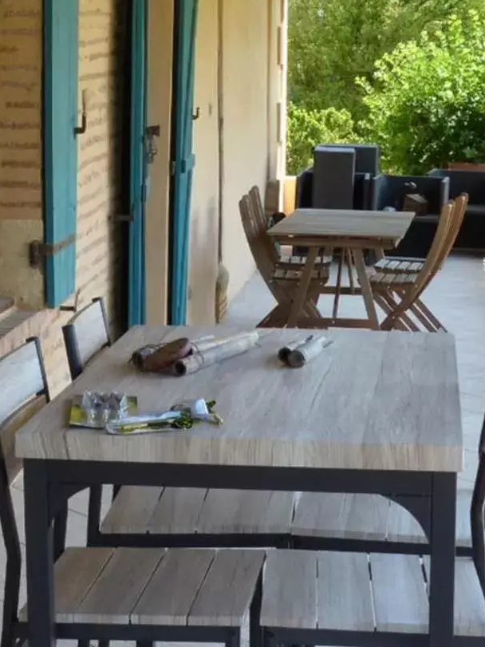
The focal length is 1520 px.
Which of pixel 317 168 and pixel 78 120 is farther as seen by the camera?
pixel 317 168

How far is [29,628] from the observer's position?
8.88 feet

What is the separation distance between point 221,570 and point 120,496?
1.70 feet

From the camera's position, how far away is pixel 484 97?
46.4 feet

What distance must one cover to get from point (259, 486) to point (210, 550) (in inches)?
17.3

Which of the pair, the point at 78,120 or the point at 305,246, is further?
the point at 305,246

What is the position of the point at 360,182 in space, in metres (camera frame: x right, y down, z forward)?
(0.92, -1.09, 11.77)

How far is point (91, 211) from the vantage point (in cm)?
642

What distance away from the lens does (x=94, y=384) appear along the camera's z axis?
3.09m

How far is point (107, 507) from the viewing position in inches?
193

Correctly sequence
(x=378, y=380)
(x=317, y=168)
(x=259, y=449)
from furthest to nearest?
(x=317, y=168), (x=378, y=380), (x=259, y=449)

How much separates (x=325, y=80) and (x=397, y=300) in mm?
19668

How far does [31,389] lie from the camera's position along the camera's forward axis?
9.96ft

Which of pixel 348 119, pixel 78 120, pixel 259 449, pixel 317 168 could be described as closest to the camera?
pixel 259 449

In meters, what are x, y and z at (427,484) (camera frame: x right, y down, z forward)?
(0.31, 0.27, 2.61)

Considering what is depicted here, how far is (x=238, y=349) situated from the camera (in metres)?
3.40

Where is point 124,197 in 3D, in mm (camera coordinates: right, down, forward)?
(-539, -573, 6884)

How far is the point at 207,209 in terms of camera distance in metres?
9.26

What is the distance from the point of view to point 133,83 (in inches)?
267

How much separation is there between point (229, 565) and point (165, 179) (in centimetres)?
474

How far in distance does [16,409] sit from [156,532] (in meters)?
0.43

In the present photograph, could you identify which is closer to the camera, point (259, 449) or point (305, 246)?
point (259, 449)

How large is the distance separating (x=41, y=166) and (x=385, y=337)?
6.97 ft
